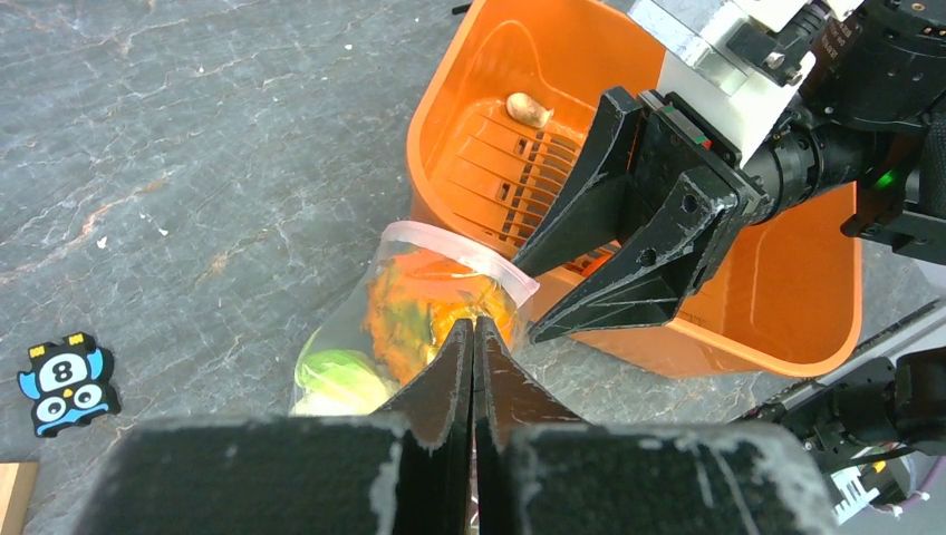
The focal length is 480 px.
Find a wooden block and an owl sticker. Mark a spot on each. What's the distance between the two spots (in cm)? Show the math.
Wooden block: at (25, 468), depth ≈ 33.9 cm
Owl sticker: at (67, 387), depth ≈ 36.0 cm
Difference across the image ≈ 5.4 cm
Depth difference = 36.0 − 33.9 = 2.1 cm
Distance = √(difference across the image² + depth difference²) = √(5.4² + 2.1²) = 5.8 cm
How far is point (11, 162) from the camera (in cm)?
42.1
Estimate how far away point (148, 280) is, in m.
0.41
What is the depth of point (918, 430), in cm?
44.2
